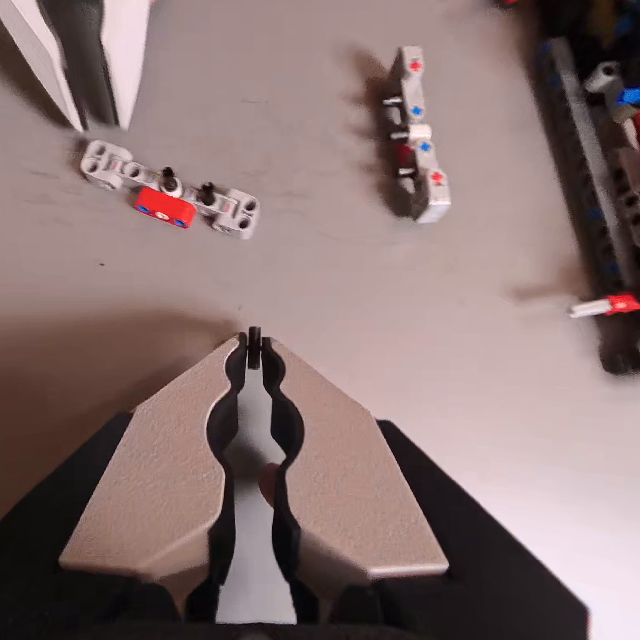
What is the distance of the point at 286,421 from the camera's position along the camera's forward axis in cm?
9.9

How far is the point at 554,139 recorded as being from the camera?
0.219m

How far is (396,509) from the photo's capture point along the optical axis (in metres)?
0.072

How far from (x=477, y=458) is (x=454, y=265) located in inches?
3.27

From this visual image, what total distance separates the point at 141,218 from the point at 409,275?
116 mm

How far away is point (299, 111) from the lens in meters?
0.195

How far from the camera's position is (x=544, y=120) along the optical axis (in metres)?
0.220

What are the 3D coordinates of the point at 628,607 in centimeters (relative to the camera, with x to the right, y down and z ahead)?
(12.2, 11.7, 16.7)

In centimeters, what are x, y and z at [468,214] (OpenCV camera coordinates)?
(6.3, -4.4, 19.9)

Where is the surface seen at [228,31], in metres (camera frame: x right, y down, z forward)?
(-0.044, -0.128, 0.197)

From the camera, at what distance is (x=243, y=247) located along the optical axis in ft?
0.565

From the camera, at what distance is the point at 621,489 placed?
7.09 inches

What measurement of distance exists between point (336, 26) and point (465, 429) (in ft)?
0.626

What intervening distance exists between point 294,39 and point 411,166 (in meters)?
0.082

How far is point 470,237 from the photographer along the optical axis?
0.196 m

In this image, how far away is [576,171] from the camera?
211 millimetres
